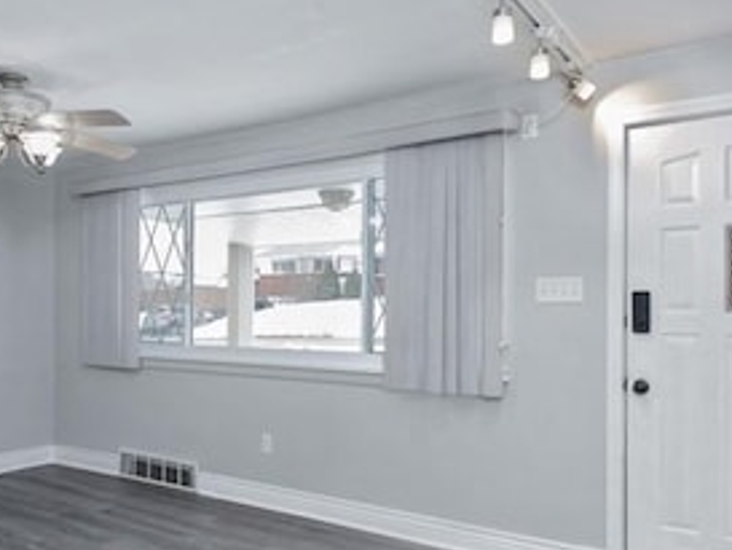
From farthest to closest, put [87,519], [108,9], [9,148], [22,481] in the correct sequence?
[22,481], [87,519], [9,148], [108,9]

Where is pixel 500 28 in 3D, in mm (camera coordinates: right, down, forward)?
(427, -814, 2380)

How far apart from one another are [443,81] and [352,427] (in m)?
2.00

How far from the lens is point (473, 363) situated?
3.59 m

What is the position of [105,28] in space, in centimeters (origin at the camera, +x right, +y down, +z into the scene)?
(-110, -102, 281)

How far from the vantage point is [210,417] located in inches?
180

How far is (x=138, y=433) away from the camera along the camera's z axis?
4.89 m

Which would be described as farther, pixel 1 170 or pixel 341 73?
pixel 1 170

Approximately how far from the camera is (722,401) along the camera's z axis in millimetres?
3146

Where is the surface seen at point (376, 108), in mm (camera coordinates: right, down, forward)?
(32, -945, 4018)

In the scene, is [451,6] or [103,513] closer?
[451,6]

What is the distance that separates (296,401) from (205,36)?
2.24m

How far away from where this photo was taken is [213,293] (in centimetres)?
488

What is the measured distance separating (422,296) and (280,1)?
174cm

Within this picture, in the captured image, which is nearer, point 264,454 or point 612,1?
point 612,1

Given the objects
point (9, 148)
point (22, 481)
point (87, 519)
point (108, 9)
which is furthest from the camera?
point (22, 481)

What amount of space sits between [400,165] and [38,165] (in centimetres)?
190

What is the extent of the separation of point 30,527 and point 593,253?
3.43 meters

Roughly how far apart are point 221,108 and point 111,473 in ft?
9.44

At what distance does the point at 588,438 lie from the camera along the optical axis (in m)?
3.35

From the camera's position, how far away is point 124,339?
4.95m

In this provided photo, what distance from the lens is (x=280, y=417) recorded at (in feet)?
14.1

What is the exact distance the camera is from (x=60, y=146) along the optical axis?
316 centimetres
